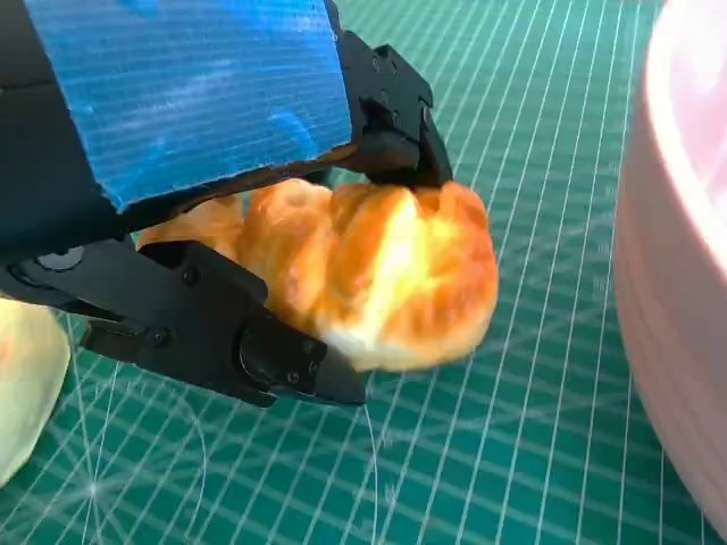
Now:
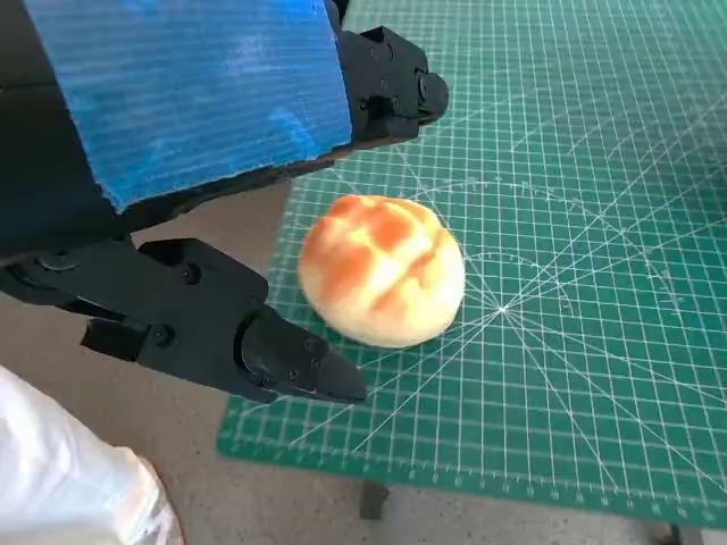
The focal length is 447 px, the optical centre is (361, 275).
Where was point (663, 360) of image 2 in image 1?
out of view
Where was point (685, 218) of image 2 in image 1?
[524, 382]
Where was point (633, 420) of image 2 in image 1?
out of view
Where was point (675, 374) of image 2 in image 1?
out of view
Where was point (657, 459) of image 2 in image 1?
out of view
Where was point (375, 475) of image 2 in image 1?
out of view
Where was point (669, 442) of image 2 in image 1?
out of view
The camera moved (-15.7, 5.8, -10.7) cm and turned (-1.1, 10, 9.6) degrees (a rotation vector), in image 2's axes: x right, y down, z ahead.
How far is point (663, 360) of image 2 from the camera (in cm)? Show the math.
Same point in image 1: out of view, so can't triangulate
Estimated depth ≈ 21.1 cm
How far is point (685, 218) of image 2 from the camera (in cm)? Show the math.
Same point in image 1: (524, 382)
Lens distortion: small
Corrected for the turn = (524, 382) rotated by (1.1, -10, -9.6) degrees = (454, 347)
Parallax in x = 454 − 685 = -231 px
Pixels from centre = 454 − 361 = 93 px
Depth = (focal length × move right − pixels from centre × move ahead) ÷ parallax = (447 × (-15.7) − 93 × (-10.7)) ÷ (-231) = (-7017.9 − (-995.1)) ÷ (-231) = -6022.8 ÷ (-231) = 26.1 cm
